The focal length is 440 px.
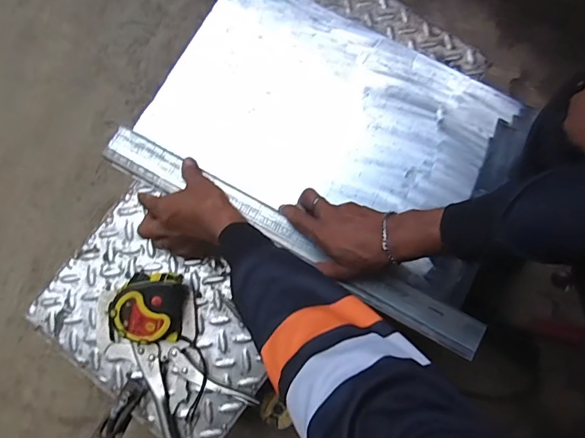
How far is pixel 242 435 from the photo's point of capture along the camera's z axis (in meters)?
0.80

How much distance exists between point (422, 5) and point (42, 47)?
86.7 centimetres

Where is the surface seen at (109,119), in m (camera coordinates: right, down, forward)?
(-0.398, -0.217, 0.940)

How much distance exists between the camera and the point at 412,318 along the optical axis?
1.757 feet

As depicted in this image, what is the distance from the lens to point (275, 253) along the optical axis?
0.40 metres

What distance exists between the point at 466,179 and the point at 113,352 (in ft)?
1.69

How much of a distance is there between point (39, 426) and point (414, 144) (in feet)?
2.73

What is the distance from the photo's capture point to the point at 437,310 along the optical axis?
538 mm

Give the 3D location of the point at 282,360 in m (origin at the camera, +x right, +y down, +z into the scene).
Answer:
(-0.008, 0.101, 0.311)

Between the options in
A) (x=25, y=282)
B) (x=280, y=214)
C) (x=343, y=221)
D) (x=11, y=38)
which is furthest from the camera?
(x=11, y=38)

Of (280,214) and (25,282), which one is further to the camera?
(25,282)

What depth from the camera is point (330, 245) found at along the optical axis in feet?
1.61

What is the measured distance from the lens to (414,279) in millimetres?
579

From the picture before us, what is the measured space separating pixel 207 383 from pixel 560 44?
3.362 feet

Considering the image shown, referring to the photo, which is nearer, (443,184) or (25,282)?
(443,184)

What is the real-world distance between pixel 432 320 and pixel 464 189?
187 mm

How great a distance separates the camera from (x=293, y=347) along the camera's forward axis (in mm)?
311

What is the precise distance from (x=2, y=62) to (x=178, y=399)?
85.8 cm

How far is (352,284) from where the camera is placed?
53.9 centimetres

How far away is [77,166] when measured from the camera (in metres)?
0.92

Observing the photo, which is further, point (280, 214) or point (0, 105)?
point (0, 105)

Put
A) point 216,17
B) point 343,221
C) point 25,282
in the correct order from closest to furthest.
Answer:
1. point 343,221
2. point 216,17
3. point 25,282

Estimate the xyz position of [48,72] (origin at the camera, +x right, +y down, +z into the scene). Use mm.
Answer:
(-534, -319, 938)
